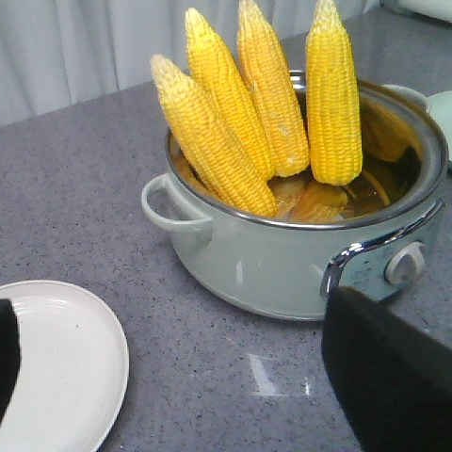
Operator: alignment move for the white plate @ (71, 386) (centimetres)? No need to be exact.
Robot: I'd say 8 cm left and 21 cm down.
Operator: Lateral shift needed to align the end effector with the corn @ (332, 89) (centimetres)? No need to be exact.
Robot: Should be 15 cm right.
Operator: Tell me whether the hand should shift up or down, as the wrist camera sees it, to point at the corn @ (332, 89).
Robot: Up, in the image.
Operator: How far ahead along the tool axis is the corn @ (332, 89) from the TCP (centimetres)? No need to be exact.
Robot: That'd be 34 cm.
